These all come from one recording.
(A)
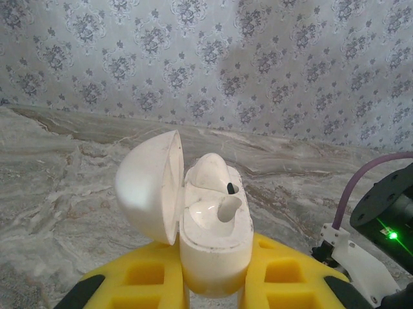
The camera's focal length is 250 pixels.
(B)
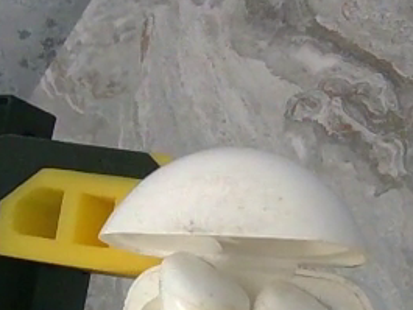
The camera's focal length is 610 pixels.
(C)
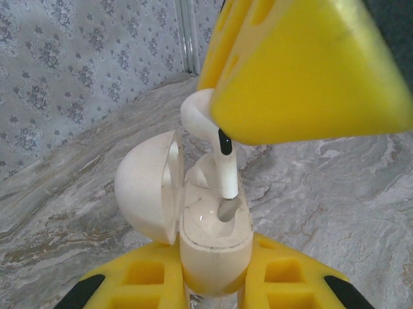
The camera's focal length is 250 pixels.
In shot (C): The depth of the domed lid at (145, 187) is 6.1 centimeters.
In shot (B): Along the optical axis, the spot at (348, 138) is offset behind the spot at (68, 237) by 25.5 centimeters.
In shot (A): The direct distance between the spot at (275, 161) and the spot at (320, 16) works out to 29.6 centimeters.
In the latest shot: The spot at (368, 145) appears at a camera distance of 46.2 centimeters.
